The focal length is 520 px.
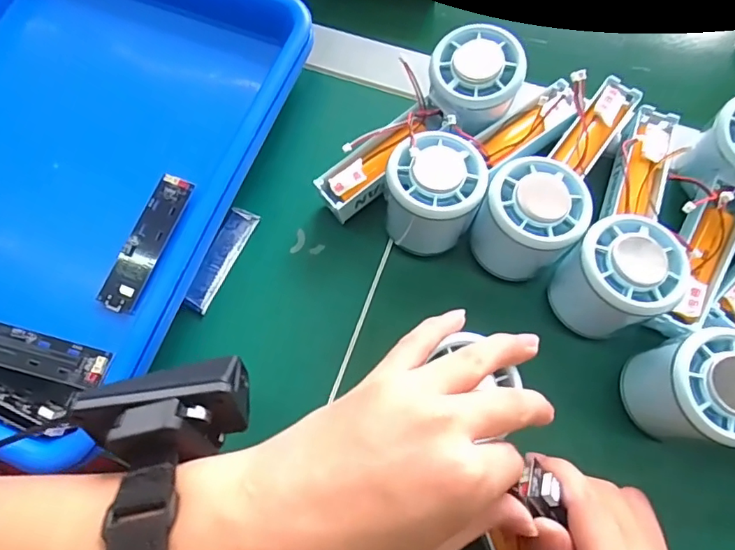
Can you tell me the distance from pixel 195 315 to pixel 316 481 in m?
0.177

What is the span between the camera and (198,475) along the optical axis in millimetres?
207

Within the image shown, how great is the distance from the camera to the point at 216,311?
1.100 feet

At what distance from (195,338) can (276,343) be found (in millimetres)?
51

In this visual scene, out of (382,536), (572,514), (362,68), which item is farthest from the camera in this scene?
(362,68)

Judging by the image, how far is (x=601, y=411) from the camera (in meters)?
0.320

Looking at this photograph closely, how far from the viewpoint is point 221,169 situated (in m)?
0.321

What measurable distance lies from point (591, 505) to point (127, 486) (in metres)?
0.203

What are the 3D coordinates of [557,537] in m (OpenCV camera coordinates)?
(0.086, 0.120, 0.237)

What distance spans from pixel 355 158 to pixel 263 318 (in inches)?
4.68

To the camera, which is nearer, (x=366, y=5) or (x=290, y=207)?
(x=290, y=207)

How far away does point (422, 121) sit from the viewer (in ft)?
1.094

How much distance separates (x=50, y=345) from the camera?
30.7cm

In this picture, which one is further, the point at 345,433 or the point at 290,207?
the point at 290,207

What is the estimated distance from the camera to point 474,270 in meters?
0.342

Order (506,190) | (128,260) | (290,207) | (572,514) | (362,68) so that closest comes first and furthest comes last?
(572,514)
(506,190)
(128,260)
(290,207)
(362,68)

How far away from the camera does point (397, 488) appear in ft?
0.612

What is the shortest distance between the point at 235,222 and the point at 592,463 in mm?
275

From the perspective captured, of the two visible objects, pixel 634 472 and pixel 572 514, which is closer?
pixel 572 514

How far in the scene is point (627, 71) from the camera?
0.399 m

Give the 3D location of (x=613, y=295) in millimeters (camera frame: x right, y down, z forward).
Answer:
(128, 11, 270)

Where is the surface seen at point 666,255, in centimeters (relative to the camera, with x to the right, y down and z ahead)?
(16.1, -1.1, 28.0)

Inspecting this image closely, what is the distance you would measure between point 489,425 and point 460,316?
0.243 feet
